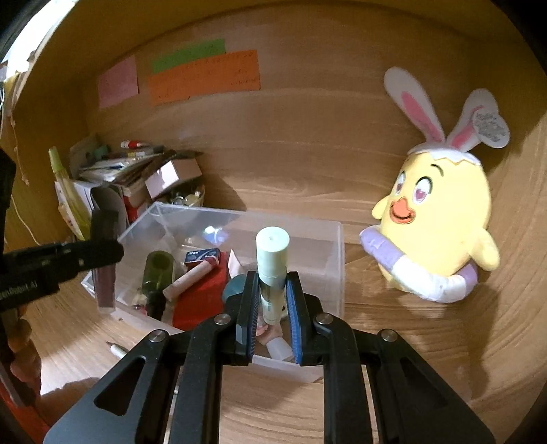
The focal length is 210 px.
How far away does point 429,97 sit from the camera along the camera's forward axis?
0.165 m

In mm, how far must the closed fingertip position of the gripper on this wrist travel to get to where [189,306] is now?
123

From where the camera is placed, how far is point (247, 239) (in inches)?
10.64

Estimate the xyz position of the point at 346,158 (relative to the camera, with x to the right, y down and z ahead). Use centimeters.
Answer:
(11.2, -10.0, 28.3)

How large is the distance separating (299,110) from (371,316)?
28.0cm

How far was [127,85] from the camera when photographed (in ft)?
0.899

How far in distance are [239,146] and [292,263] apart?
0.196 m

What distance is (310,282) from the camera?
25.5cm

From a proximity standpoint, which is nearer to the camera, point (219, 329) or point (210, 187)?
point (219, 329)

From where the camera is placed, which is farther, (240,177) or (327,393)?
(240,177)

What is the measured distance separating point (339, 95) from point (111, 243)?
0.993 feet

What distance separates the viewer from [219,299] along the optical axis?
21.1 cm

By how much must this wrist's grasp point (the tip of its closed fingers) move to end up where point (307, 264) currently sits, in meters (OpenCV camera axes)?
(0.049, 0.013, 0.142)

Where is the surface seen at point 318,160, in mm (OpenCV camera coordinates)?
(72, -99, 297)

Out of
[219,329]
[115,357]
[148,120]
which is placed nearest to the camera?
[219,329]

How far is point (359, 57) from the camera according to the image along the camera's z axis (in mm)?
188

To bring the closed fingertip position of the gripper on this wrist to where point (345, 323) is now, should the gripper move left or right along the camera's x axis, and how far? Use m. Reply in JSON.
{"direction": "right", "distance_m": 0.029}

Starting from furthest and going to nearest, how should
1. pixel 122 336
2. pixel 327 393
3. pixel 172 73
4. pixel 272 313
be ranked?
pixel 172 73 > pixel 122 336 > pixel 272 313 > pixel 327 393

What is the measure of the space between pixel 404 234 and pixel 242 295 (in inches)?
6.92

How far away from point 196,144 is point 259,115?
12.5 centimetres

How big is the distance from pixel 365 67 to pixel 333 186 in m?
0.189

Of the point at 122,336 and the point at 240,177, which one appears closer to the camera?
the point at 122,336

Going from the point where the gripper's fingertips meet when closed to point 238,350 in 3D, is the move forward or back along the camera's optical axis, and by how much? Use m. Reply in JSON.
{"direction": "back", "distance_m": 0.064}

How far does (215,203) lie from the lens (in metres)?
0.389

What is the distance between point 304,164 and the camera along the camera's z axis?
1.008 feet

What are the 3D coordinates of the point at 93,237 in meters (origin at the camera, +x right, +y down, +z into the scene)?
(-0.134, 0.008, 0.119)

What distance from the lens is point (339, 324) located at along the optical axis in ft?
0.242
